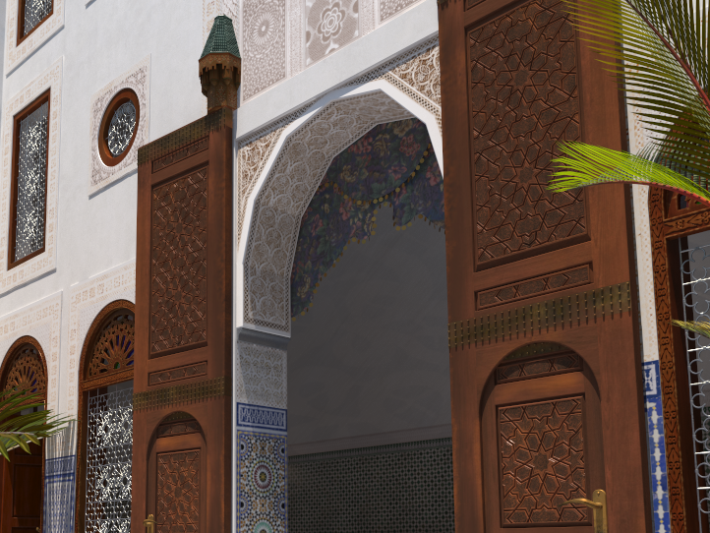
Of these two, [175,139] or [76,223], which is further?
[76,223]

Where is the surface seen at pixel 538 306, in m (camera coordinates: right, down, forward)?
(0.51, 0.11, 2.44)

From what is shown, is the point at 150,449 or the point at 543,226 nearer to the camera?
the point at 543,226

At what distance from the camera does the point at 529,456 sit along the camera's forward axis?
2.36 meters

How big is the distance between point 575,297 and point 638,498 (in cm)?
56

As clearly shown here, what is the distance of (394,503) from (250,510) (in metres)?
2.51

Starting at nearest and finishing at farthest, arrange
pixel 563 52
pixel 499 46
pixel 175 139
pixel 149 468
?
pixel 563 52 < pixel 499 46 < pixel 149 468 < pixel 175 139

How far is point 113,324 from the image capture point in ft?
13.6

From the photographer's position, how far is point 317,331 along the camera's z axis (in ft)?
21.3

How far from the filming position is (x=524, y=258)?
2525mm

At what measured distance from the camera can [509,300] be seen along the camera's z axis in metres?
2.52

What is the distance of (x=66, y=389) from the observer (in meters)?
4.30

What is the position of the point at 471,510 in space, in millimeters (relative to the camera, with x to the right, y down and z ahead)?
(339, 699, 2428)

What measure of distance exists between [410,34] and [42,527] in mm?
2970

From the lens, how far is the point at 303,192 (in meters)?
3.66

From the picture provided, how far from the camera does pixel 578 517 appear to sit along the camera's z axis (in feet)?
7.28

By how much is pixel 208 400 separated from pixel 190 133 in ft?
3.87

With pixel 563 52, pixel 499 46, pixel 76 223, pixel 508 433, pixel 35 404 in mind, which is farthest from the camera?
pixel 76 223

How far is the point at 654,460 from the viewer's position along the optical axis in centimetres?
217

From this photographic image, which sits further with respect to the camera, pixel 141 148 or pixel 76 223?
pixel 76 223

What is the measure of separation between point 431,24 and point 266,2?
0.96 m

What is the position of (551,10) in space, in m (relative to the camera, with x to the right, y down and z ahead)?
(0.55, -0.71, 2.66)

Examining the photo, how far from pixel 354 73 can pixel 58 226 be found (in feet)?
7.19
